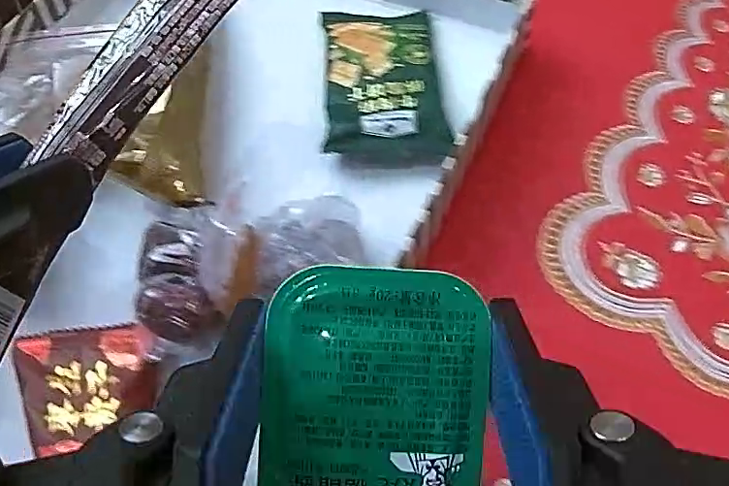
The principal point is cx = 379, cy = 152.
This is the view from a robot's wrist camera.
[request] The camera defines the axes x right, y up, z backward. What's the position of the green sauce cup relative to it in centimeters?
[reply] (0.0, -4.4, -10.5)
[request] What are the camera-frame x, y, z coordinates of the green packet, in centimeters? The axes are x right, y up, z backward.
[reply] (0.3, 3.0, -24.7)
